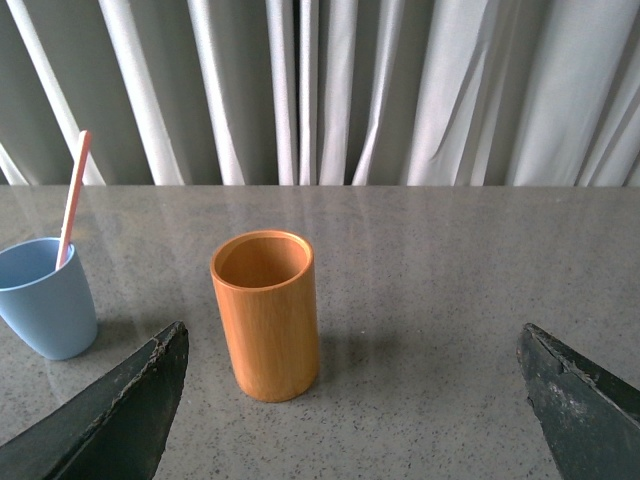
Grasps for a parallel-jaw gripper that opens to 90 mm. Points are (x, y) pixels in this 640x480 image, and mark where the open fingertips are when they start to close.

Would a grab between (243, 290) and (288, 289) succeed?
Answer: No

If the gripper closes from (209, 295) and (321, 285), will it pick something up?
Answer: Yes

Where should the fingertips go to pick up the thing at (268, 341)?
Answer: [[210, 294], [320, 279]]

